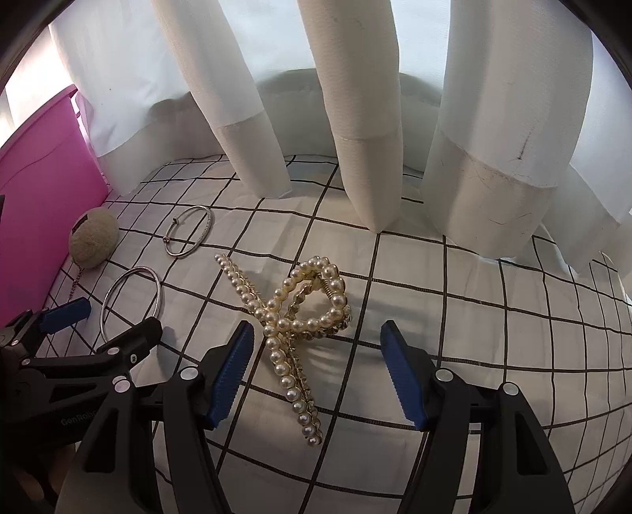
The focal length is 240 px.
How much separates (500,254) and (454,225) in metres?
0.045

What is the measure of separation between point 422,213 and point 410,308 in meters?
0.082

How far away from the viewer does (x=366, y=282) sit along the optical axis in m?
0.145

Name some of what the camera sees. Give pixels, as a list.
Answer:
- large bangle (130, 300)

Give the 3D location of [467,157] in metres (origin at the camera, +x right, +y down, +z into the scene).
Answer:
(0.082, -0.059, 0.103)

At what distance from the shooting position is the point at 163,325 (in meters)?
0.139

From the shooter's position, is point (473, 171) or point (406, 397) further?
point (473, 171)

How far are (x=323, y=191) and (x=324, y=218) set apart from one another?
30 millimetres

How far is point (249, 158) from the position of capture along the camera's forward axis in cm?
16.0

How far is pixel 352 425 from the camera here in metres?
0.101

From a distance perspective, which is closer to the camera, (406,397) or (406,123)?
(406,397)

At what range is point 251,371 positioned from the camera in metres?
0.121

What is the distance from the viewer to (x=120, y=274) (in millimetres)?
164

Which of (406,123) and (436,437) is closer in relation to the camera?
(436,437)

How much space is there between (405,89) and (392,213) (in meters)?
0.111

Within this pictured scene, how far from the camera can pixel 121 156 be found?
21.9 centimetres

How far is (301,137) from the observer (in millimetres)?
214

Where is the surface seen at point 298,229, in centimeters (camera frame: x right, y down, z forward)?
(-1.2, -2.7, 17.1)
